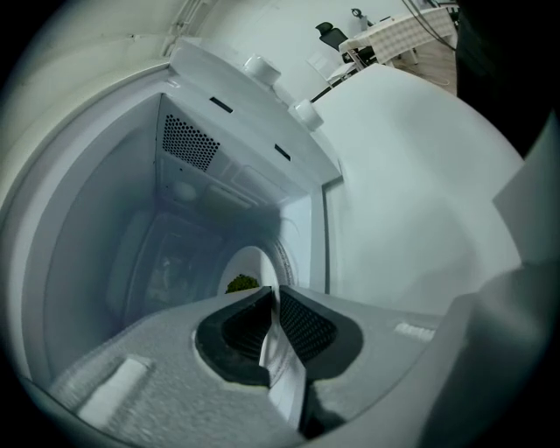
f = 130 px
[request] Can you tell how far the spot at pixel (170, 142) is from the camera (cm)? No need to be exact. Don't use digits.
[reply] Ten centimetres
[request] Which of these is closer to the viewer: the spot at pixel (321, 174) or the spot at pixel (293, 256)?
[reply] The spot at pixel (293, 256)
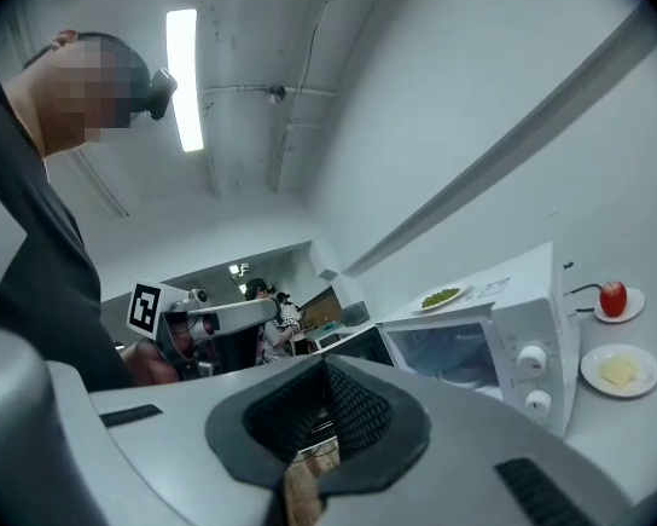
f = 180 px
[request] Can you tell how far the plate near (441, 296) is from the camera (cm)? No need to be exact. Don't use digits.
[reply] Thirty-seven centimetres
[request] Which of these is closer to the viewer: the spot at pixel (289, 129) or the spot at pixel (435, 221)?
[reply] The spot at pixel (435, 221)
